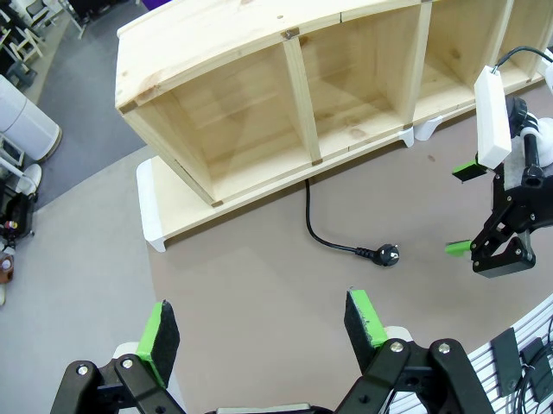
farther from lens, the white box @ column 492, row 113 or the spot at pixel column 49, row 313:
The spot at pixel column 49, row 313.
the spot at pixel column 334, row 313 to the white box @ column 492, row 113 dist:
410 mm.
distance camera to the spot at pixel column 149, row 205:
597 mm.
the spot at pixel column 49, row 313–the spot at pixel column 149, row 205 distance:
1224 mm.
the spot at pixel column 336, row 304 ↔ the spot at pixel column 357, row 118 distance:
334 mm.
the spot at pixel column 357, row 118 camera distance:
548 mm.
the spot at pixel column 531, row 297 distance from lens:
412 mm.
